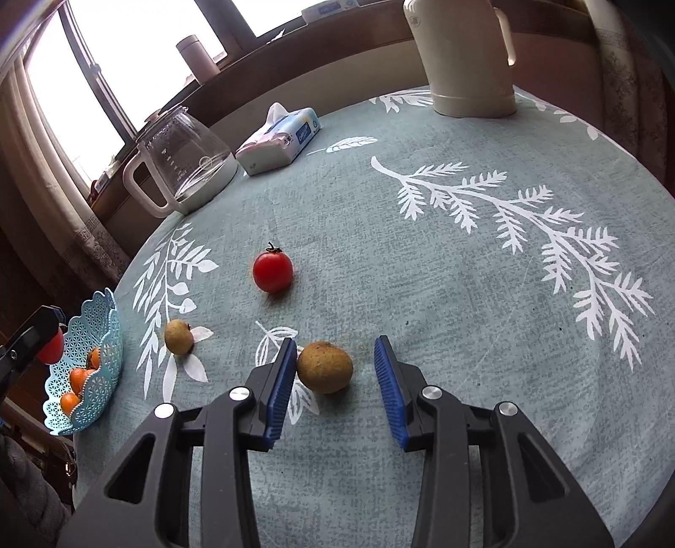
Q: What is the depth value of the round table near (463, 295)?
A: Looks like 12.3 cm.
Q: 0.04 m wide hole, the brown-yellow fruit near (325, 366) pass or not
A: yes
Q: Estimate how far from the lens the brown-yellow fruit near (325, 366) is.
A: Estimated at 11.0 cm.
